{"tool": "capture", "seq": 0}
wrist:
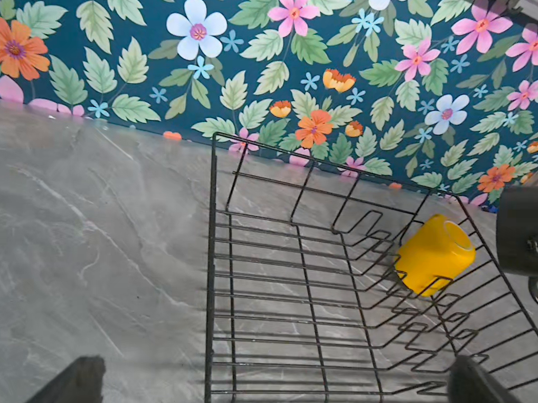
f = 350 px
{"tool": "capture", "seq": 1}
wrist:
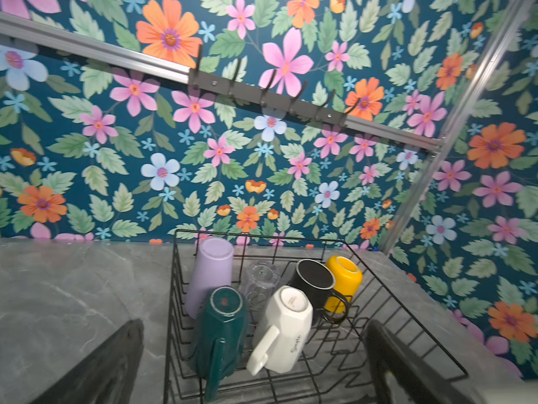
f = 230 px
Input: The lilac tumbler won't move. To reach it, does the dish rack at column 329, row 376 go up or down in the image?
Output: up
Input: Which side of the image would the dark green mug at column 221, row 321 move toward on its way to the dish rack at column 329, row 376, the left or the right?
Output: right
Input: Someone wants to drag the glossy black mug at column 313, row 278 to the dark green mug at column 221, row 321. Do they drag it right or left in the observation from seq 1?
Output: left
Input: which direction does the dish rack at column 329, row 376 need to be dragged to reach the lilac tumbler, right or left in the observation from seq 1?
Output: left
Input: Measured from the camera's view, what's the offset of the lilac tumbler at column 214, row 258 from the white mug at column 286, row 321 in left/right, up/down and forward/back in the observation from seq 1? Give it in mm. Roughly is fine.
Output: 113mm left, 80mm up and 38mm forward
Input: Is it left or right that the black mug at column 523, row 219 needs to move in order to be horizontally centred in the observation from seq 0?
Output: left
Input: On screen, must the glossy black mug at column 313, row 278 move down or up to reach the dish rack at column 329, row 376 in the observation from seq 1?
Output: down
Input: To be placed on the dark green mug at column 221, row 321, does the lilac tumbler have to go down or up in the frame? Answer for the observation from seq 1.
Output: down
